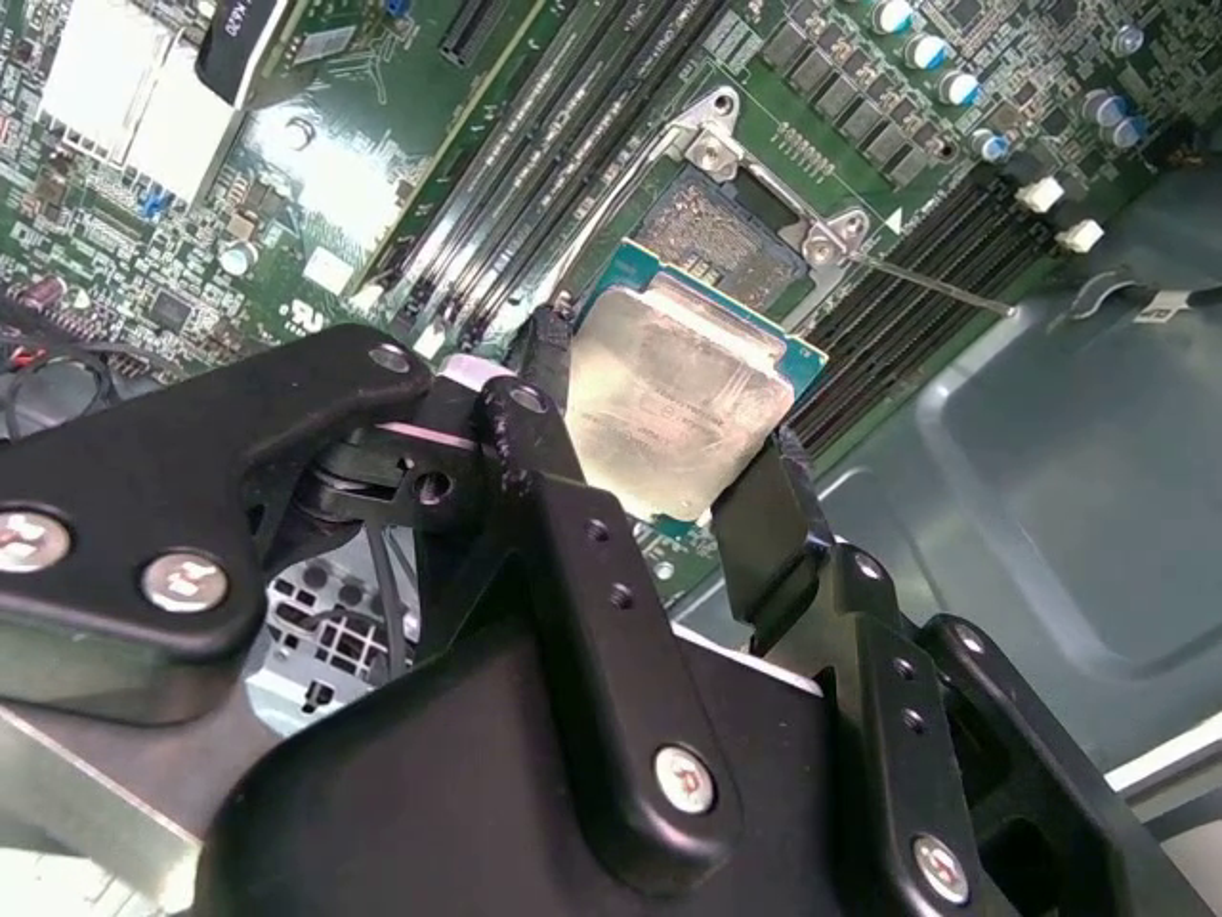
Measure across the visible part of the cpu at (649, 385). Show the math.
Physical size: about 4.2 cm
Edge pixels: (573, 339), (756, 450)
Size in the image = sqrt((756 - 573)^2 + (450 - 339)^2) = 214 px
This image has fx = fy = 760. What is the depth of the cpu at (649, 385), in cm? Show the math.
Depth = focal length * physical size / size in the image = 760 * 4.2 / 214 = 14.9 cm
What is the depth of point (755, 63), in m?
0.211
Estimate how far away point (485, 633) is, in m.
0.077
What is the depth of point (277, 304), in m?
0.250
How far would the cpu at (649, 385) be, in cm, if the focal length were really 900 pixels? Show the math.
Depth = focal length * physical size / size in the image = 900 * 4.2 / 214 = 17.7 cm
